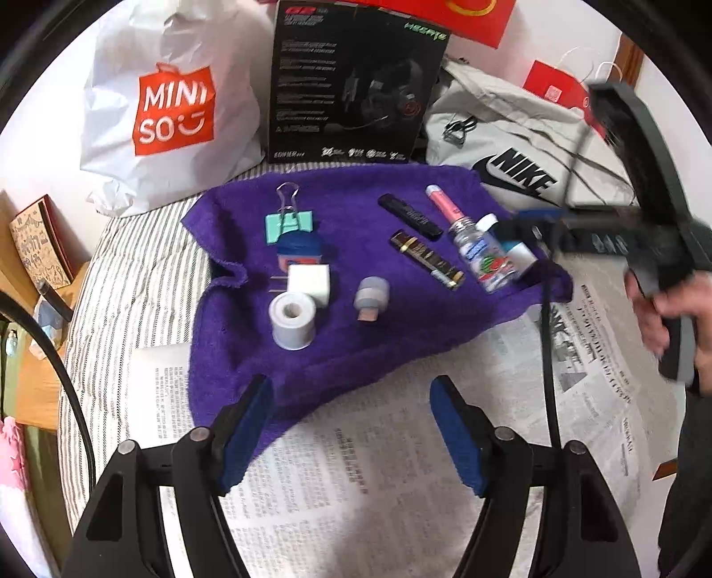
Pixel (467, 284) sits 24.9 centimetres from the camera.
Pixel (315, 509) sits 13.5 centimetres from the camera.
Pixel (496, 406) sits 19.1 centimetres from the camera.
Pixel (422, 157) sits 39.4 centimetres from the camera.
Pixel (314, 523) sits 12.9 centimetres from the camera.
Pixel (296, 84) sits 23.3 centimetres from the camera.
